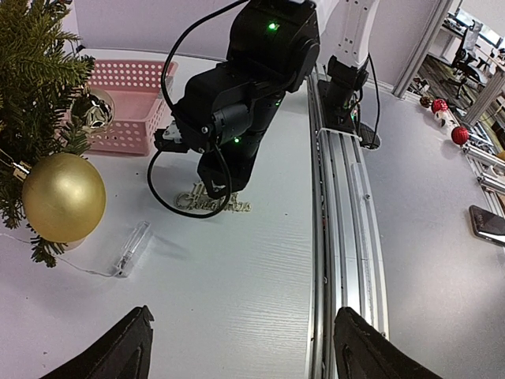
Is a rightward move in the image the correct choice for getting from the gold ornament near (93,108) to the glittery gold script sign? yes
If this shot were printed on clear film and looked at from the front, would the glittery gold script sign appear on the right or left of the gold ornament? right
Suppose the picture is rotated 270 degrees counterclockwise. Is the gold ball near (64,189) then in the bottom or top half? top
